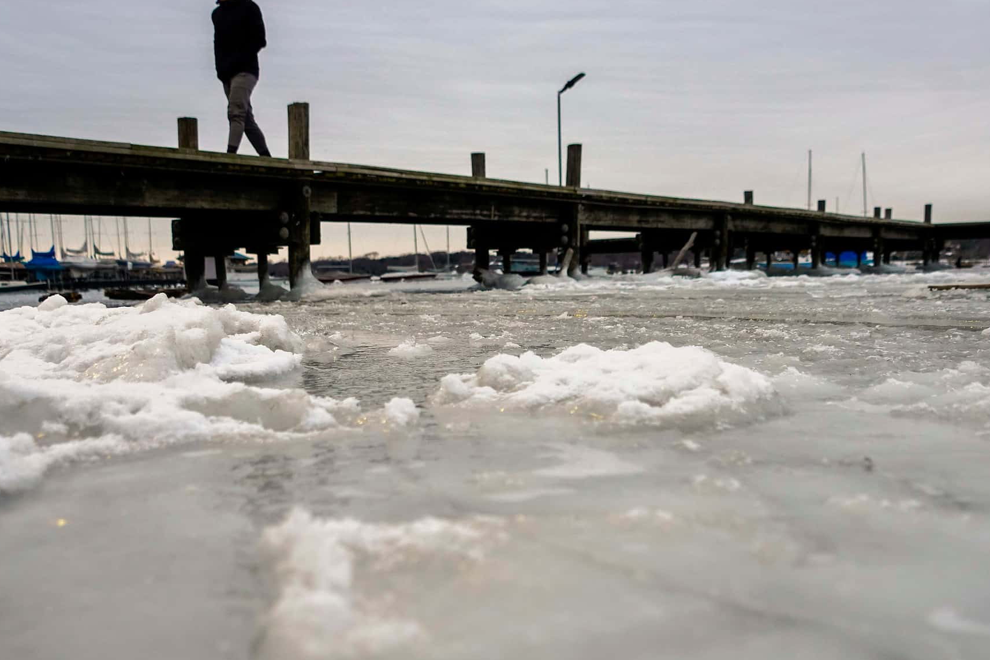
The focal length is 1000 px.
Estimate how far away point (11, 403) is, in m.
3.193
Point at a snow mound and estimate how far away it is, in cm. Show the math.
Pixel: (616, 385)
Edge pixels: (440, 381), (775, 388)
Apparent span = √((775 − 440)² + (388 − 381)²) = 335 px
True span ≈ 119.7 cm
Distance from the camera = focal length × true span / apparent span = 1000 × 119.7 / 335 = 357.3 cm
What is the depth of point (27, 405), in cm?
323.1
